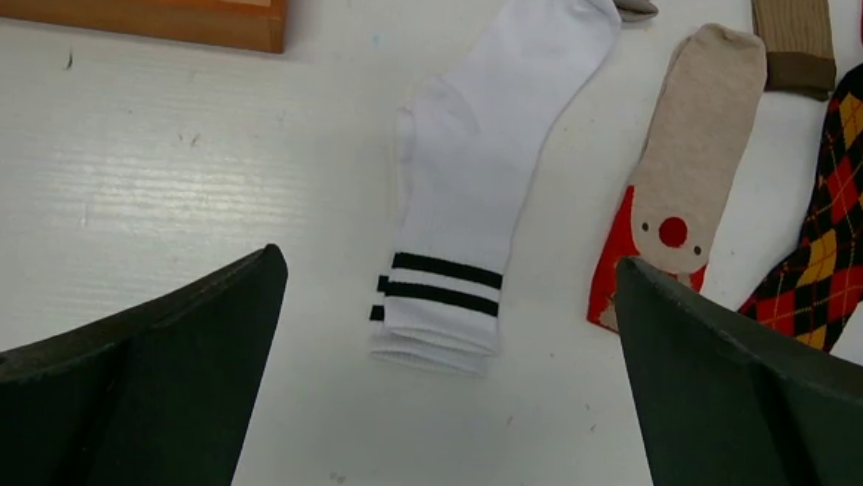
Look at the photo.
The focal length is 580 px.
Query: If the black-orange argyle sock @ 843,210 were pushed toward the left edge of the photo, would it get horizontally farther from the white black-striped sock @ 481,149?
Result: no
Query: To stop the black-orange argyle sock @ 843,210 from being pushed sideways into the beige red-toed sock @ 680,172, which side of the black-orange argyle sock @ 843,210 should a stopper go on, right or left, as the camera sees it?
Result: left
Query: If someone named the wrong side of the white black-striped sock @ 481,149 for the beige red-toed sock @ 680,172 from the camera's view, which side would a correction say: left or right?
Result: right
